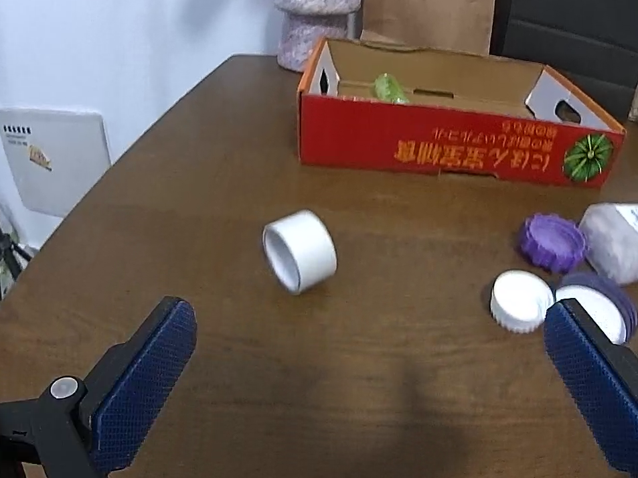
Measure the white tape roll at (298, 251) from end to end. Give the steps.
Real size ≈ 4.3 cm
Edges: (283, 217), (316, 284)
Apparent size = √((316 - 283)² + (284 - 217)²) = 75 px
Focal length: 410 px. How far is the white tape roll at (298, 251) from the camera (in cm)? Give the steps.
Depth = focal length · real size / apparent size = 410 · 4.3 / 75 = 23.5 cm
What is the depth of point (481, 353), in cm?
21.6
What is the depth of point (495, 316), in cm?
23.6
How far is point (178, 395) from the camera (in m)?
0.172
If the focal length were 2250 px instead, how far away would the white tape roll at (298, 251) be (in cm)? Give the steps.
Depth = focal length · real size / apparent size = 2250 · 4.3 / 75 = 129.0 cm
